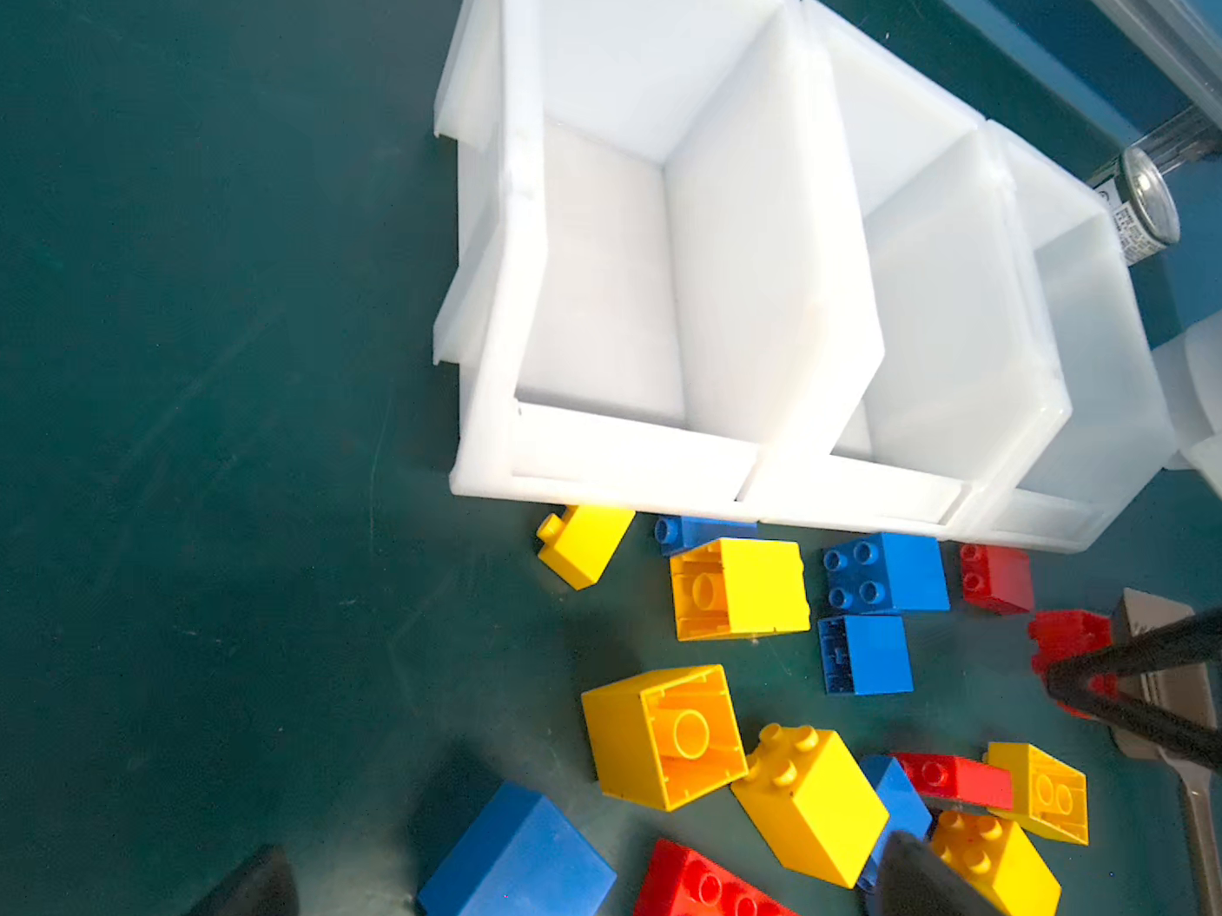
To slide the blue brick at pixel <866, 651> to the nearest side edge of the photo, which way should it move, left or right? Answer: right
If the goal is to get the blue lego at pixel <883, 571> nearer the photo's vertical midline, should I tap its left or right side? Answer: right
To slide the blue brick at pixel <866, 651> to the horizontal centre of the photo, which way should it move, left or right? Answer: left
